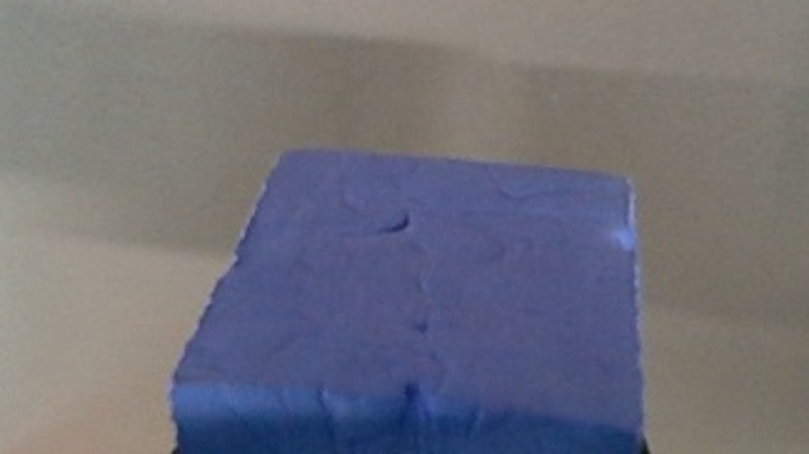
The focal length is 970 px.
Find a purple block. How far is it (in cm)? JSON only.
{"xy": [410, 372], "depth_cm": 12.5}
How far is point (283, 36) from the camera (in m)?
0.23
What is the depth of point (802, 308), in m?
0.25
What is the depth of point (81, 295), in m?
0.27
